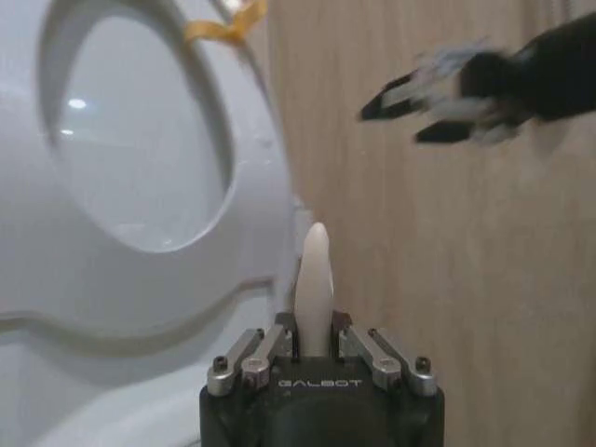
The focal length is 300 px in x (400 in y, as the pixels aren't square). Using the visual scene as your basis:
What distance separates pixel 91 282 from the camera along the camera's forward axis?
0.277 m

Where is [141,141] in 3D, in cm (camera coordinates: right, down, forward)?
(-20.0, -8.1, 38.3)

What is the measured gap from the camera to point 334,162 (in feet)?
2.455

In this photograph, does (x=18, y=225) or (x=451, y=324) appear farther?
(x=451, y=324)

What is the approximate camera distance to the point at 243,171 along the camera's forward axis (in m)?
0.391

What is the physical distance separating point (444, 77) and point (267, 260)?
0.267 m

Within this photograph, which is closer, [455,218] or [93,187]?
[93,187]

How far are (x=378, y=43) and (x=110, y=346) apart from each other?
666mm

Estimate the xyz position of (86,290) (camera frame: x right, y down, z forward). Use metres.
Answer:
(-0.194, 0.044, 0.275)

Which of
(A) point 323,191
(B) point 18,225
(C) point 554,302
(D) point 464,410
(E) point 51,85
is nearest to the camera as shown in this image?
(B) point 18,225

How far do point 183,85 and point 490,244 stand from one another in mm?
521

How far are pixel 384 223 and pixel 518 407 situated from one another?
1.062ft

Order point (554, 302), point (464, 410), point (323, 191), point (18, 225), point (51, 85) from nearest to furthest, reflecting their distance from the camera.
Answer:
point (18, 225) < point (51, 85) < point (554, 302) < point (464, 410) < point (323, 191)

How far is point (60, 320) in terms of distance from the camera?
0.872 ft

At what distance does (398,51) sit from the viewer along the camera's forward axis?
640 mm

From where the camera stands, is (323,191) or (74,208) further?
(323,191)

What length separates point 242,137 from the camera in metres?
0.407

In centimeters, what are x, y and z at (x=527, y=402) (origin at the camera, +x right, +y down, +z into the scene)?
(34.5, 19.9, 44.2)

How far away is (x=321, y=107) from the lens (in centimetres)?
79.4

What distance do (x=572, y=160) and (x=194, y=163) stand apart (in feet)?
1.778

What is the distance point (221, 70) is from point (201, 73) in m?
0.030

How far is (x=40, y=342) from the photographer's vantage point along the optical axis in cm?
26.2

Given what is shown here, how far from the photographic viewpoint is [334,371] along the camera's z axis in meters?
0.129
